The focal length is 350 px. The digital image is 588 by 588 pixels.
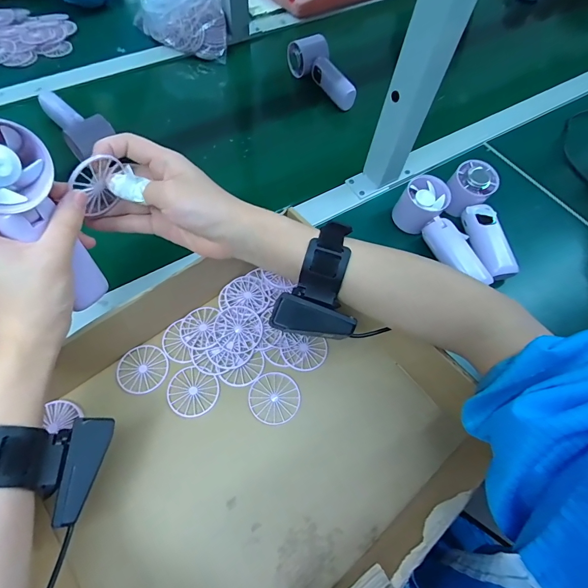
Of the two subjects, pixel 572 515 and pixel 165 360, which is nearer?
pixel 572 515

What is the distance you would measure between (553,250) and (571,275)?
4.0 cm

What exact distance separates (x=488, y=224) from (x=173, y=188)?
0.379 metres

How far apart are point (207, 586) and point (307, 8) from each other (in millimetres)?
891

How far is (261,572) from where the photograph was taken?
29.1cm

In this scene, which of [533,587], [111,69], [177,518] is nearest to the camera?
[533,587]

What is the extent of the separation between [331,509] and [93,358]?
27.4 cm

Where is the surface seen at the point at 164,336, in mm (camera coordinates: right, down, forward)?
(-141, 47, 381)

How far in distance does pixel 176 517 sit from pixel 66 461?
116 millimetres

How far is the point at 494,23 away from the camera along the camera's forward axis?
0.907 metres

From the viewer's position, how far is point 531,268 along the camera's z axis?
478 millimetres

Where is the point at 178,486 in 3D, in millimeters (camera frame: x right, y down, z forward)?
(-106, 175, 321)

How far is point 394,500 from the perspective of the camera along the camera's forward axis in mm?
333

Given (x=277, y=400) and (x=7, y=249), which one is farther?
(x=277, y=400)

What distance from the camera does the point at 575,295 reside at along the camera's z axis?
1.495ft

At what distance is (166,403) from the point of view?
350 millimetres

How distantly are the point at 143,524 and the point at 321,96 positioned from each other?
664 mm

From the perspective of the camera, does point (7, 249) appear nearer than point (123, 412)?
Yes

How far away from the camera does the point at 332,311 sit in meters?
0.301

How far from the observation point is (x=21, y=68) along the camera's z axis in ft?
1.972

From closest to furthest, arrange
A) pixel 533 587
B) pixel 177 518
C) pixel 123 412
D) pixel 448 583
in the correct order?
1. pixel 533 587
2. pixel 448 583
3. pixel 177 518
4. pixel 123 412

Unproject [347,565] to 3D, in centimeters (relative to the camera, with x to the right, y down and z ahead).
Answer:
(4.4, 22.8, 30.1)

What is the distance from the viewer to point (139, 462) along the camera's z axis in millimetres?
328
